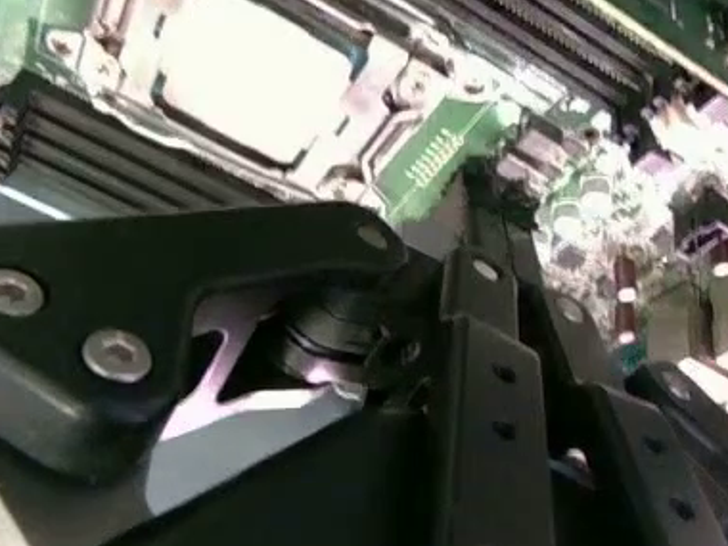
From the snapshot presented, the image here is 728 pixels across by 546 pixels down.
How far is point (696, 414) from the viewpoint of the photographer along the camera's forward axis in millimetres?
110

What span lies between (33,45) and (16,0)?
1.3 centimetres

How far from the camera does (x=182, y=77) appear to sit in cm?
19.5

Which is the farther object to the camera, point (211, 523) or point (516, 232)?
point (516, 232)

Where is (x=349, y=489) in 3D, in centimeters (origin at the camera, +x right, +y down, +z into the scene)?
(-0.1, 2.1, 7.4)

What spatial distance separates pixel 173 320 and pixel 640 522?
53 mm

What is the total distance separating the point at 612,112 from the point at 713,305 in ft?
0.248

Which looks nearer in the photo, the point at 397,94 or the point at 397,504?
the point at 397,504

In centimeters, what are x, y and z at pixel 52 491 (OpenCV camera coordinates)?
(-2.9, 2.0, 7.3)

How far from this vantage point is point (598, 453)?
88 millimetres

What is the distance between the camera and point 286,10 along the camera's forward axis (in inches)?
6.90

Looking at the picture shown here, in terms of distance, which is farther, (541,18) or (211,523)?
(541,18)

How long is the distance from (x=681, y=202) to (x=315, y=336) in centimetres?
13.2

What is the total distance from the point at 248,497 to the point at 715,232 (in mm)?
163

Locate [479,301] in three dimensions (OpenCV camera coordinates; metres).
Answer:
(0.017, 0.004, 0.108)

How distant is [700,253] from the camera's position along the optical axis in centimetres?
19.8

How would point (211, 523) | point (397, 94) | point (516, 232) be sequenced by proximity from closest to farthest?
1. point (211, 523)
2. point (516, 232)
3. point (397, 94)

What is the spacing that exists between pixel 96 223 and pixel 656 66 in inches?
5.06

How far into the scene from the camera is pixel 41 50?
209 millimetres

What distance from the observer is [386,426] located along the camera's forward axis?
0.084 metres

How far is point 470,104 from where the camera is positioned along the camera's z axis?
0.624 feet

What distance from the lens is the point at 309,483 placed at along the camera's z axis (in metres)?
0.073

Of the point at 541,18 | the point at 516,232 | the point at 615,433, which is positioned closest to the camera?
the point at 615,433
